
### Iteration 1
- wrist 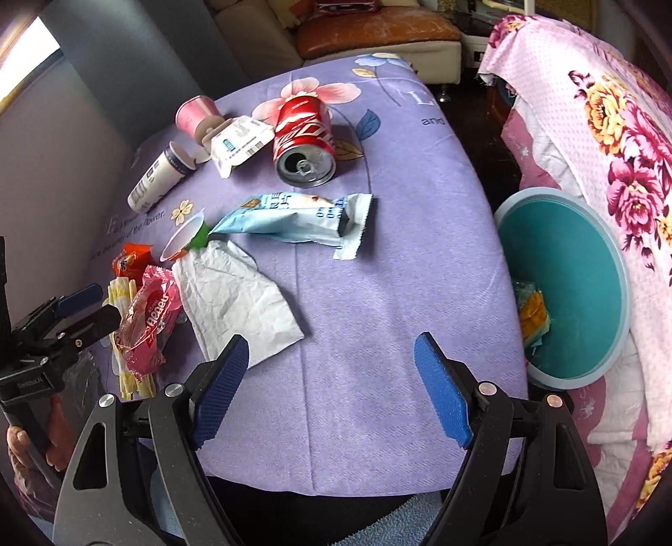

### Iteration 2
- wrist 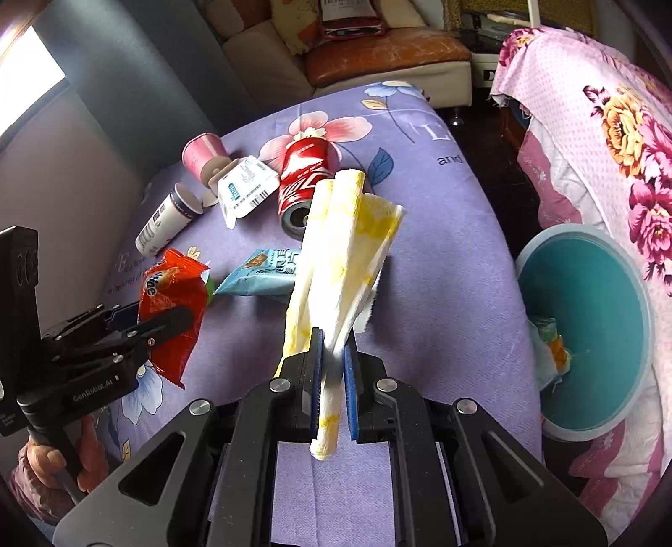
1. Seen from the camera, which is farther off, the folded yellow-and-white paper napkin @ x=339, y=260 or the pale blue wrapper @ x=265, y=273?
pale blue wrapper
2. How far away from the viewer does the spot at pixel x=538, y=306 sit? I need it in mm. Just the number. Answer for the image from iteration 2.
331
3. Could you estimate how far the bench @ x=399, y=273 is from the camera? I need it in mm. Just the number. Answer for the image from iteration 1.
187
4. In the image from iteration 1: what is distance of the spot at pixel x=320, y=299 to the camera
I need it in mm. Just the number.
196
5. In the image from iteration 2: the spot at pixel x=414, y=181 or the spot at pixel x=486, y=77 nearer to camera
spot at pixel x=414, y=181
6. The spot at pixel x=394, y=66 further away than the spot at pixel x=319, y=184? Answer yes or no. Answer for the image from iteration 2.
Yes.
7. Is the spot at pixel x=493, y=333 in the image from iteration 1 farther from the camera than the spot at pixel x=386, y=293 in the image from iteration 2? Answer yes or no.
No.
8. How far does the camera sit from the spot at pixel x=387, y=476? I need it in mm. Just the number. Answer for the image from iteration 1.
133
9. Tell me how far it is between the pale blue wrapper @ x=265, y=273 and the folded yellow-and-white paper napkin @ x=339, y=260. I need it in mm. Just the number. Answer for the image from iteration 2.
95
